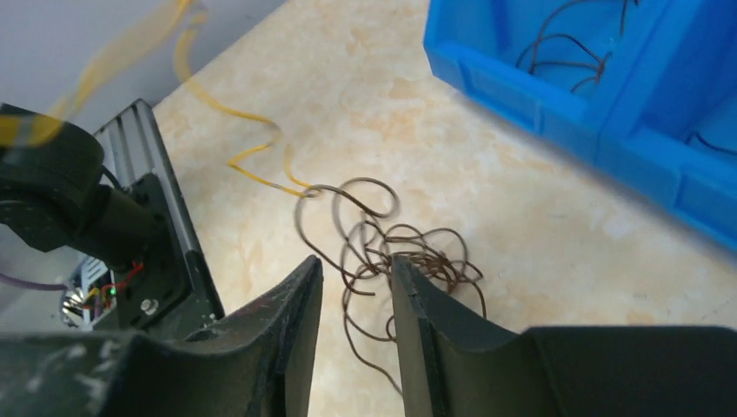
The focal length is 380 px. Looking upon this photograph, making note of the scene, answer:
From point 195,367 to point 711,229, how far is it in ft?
0.749

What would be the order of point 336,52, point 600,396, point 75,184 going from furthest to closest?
point 336,52 → point 75,184 → point 600,396

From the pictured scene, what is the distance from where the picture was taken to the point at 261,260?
0.316 meters

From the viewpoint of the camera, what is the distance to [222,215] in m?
0.366

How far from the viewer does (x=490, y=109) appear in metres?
0.272

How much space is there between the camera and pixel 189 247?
35.8 cm

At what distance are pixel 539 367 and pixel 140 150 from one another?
571 mm

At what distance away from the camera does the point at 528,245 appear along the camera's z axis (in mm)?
235

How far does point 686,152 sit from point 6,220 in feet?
1.382

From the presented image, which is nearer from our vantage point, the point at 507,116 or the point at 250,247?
the point at 507,116

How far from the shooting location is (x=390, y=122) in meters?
0.339

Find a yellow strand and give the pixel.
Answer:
(271, 124)

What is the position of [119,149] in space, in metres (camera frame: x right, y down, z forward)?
(-0.349, -0.086, 0.520)

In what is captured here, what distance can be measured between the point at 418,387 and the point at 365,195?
237 millimetres

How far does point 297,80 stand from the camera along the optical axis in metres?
0.436

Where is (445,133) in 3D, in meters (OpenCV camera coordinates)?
(0.063, -0.064, 0.308)

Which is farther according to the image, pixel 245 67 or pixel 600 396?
pixel 245 67

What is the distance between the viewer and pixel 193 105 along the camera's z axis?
50.6cm
